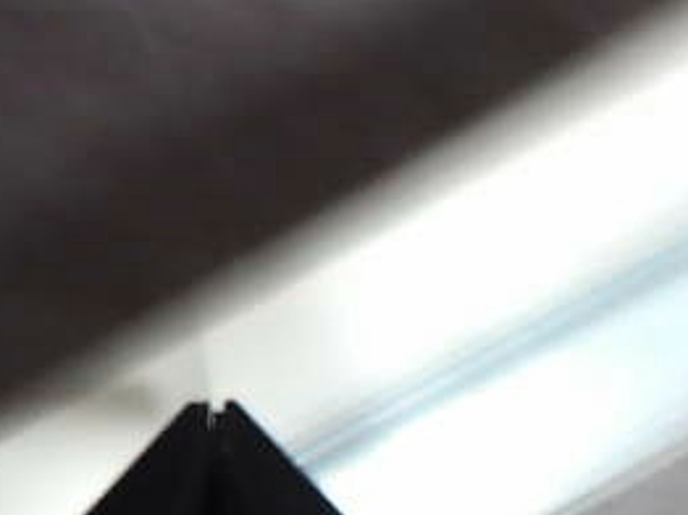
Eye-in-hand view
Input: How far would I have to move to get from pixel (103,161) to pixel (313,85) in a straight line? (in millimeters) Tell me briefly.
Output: Around 33 mm, point to point.
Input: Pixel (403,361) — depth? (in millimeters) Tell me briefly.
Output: 189 mm from the camera.
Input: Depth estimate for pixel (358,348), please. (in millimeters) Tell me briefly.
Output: It's roughly 186 mm from the lens.
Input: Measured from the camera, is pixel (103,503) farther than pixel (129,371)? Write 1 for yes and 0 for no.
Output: 0
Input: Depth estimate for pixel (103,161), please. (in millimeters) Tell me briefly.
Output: It's roughly 172 mm from the lens.
